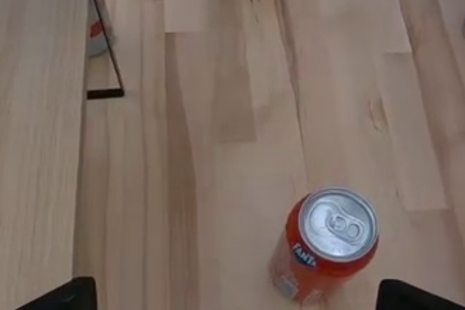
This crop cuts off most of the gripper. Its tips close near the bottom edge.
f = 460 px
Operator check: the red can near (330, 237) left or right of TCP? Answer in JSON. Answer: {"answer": "right"}
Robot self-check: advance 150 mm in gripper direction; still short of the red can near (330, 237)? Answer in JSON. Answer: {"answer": true}
